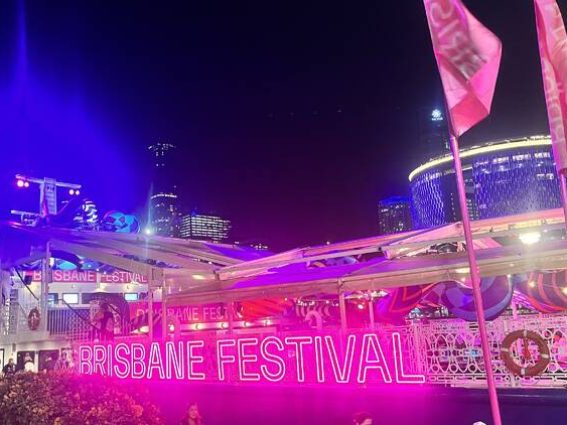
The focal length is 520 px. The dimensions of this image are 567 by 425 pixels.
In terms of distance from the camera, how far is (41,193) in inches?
1060

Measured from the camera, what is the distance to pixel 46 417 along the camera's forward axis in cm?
774

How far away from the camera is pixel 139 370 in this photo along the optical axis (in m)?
13.4

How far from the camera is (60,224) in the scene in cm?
2717

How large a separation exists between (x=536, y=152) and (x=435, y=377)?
171ft

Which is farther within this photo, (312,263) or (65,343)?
(65,343)

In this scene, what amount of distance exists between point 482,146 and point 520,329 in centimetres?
5188

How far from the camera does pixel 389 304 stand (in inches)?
551

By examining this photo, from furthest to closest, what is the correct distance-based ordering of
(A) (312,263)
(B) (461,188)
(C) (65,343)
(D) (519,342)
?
(C) (65,343) → (A) (312,263) → (D) (519,342) → (B) (461,188)

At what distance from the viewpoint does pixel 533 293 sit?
1239cm

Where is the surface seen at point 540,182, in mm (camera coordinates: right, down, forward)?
(26410, -3048, 54681)

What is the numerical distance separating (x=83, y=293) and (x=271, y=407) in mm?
14454

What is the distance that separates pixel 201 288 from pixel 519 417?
744 cm

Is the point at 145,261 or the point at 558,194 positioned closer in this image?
the point at 145,261

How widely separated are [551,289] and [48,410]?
10.5m

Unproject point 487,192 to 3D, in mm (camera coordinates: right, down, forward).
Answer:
(22287, -2132, 57824)

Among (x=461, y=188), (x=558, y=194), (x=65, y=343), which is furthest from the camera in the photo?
(x=558, y=194)

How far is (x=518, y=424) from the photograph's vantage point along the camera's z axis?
28.0 feet

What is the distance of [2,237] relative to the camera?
1965 cm

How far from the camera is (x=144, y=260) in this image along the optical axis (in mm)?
17803

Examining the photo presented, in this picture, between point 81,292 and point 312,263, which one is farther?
point 81,292

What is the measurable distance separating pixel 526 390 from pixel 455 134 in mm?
5614

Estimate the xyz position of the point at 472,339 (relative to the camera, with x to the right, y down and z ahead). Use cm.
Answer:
(331, 223, 926)
